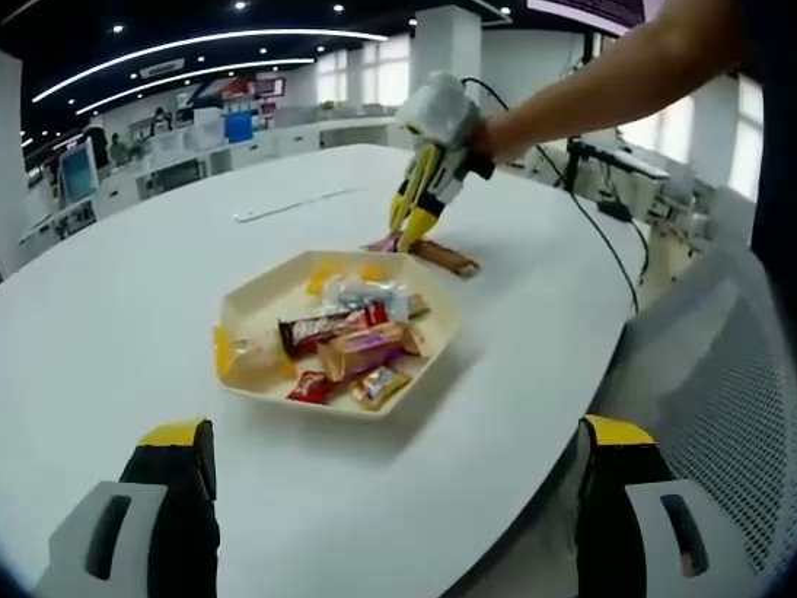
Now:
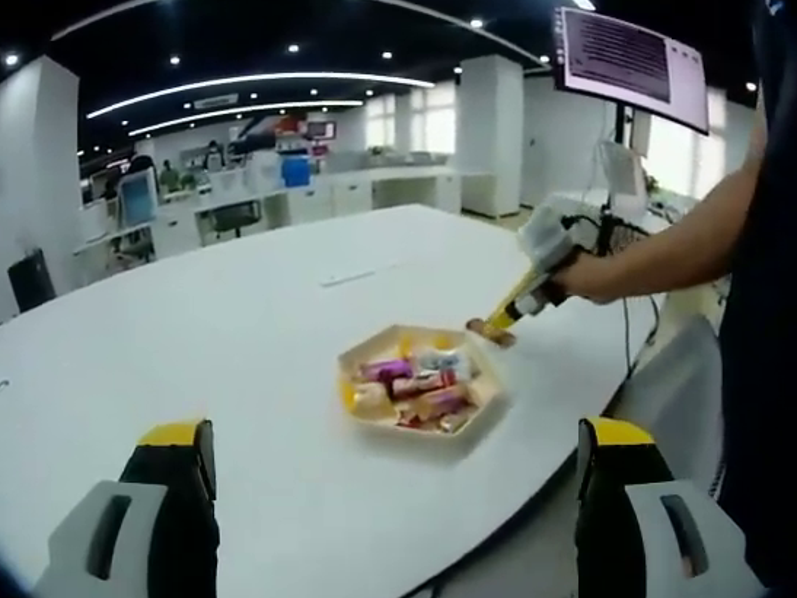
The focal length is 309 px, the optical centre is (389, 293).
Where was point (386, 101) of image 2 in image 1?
[338, 57]
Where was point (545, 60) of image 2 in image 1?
[506, 12]
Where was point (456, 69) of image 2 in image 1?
[411, 21]
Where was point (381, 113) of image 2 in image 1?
[332, 69]
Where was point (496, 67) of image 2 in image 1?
[452, 18]
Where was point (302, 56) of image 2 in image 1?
[249, 13]
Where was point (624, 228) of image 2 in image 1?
[596, 158]
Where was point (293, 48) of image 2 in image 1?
[239, 6]
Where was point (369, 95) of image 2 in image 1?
[320, 52]
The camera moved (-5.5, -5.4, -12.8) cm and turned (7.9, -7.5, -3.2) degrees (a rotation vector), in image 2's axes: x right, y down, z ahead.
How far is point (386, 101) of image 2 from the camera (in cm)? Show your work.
In image 1: (338, 57)
Lens distortion: too large to triangulate
Estimated depth ≈ 573.1 cm
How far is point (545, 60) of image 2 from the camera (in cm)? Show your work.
In image 1: (506, 12)
Lens distortion: too large to triangulate
Estimated depth ≈ 323.5 cm
